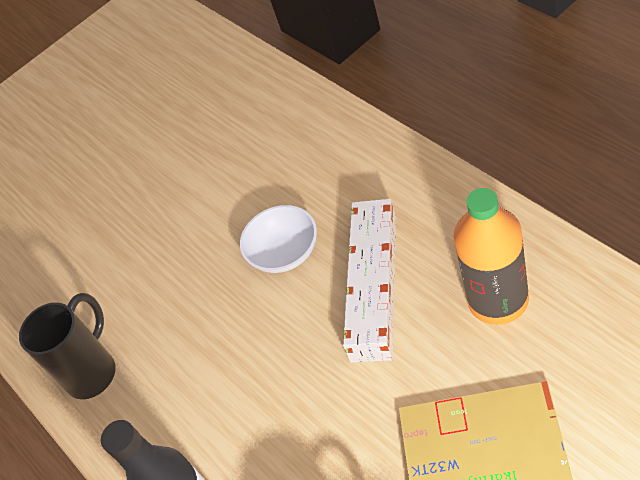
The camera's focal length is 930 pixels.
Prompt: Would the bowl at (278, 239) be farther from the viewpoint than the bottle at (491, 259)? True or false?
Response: true

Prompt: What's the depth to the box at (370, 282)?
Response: 1050 millimeters

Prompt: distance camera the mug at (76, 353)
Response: 1036 millimeters

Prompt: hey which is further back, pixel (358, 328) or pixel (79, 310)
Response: pixel (79, 310)

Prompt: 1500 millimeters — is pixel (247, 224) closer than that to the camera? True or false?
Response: true

